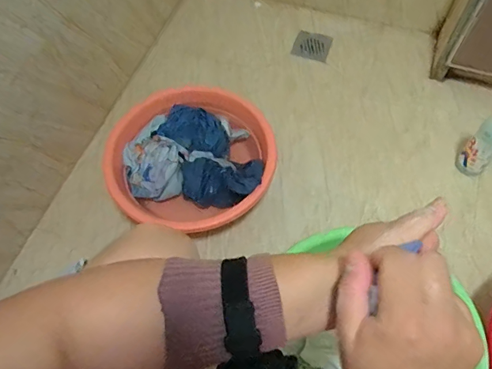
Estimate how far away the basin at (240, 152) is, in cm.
89.1
